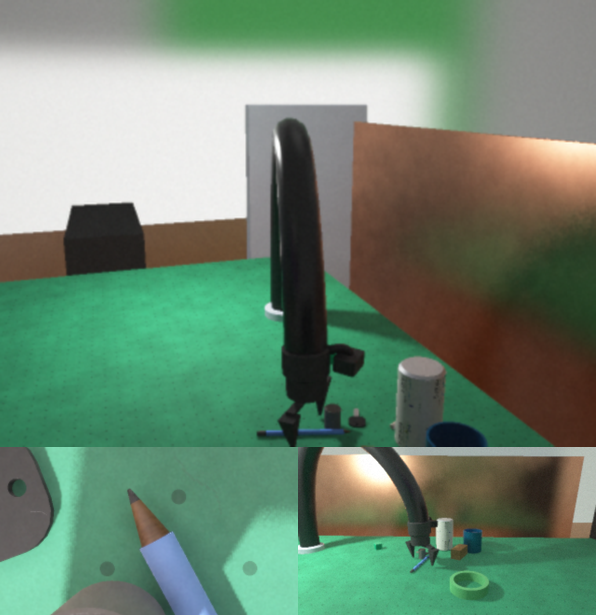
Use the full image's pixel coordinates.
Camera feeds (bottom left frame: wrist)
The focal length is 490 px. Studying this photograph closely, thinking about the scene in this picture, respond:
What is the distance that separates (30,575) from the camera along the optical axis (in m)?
0.110

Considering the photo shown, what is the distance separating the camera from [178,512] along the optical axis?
108mm

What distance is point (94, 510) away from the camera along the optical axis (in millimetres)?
109

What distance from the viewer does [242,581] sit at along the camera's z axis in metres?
0.107

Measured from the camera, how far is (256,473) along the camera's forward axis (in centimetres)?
10.6
